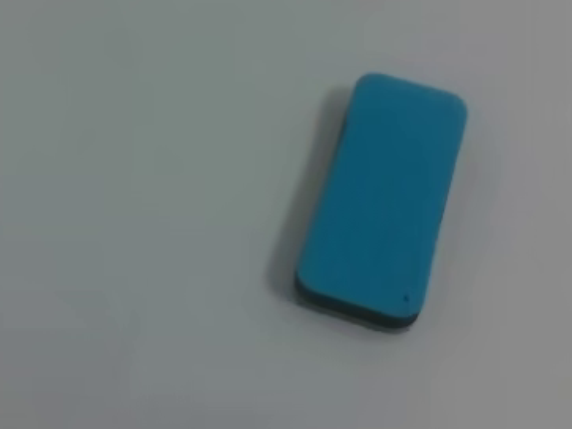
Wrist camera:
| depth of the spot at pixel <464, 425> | 385 millimeters |
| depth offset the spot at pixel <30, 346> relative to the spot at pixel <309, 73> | -65 millimeters |
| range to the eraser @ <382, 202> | 403 millimeters |
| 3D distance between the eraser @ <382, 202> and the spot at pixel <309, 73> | 76 millimeters |
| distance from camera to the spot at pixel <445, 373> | 392 millimeters |
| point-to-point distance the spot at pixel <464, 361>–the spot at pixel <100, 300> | 147 millimeters |
